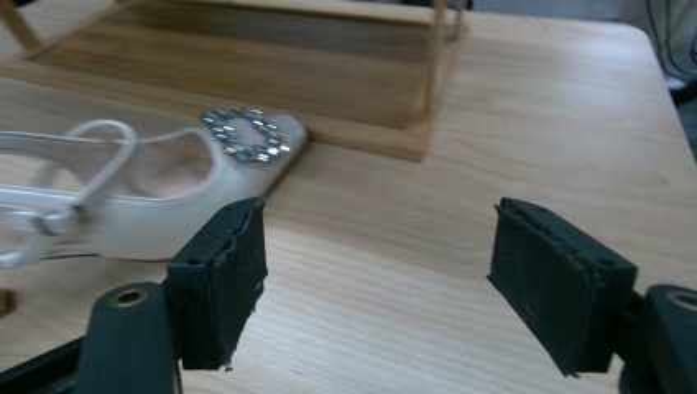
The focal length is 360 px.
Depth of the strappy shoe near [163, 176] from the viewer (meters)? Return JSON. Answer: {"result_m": 0.257}
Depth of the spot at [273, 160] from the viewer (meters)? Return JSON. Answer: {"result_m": 0.237}
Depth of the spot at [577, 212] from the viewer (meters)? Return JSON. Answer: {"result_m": 0.222}
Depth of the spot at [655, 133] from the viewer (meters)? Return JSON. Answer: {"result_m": 0.265}
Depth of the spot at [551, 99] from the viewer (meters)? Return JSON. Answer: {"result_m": 0.301}
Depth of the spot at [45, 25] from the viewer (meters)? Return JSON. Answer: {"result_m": 0.469}
